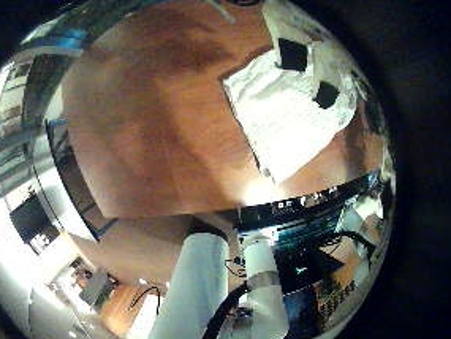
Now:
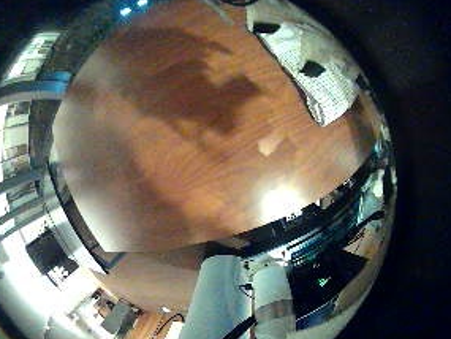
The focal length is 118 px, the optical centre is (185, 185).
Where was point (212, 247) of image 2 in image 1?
[196, 225]
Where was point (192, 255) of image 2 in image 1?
[175, 230]
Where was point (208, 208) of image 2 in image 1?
[229, 179]
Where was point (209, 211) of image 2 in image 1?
[230, 182]
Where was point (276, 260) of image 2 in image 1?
[266, 238]
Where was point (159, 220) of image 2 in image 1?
[179, 185]
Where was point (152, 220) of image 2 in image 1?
[172, 185]
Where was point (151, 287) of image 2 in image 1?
[131, 258]
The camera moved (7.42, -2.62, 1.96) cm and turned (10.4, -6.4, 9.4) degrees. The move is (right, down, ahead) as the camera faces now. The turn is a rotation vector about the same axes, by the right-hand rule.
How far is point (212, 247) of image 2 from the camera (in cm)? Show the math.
In image 1: (196, 225)
Lens distortion: too large to triangulate
Depth ≈ 109.7 cm
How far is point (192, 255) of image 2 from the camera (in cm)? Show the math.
In image 1: (175, 230)
Lens distortion: too large to triangulate
Depth ≈ 121.0 cm
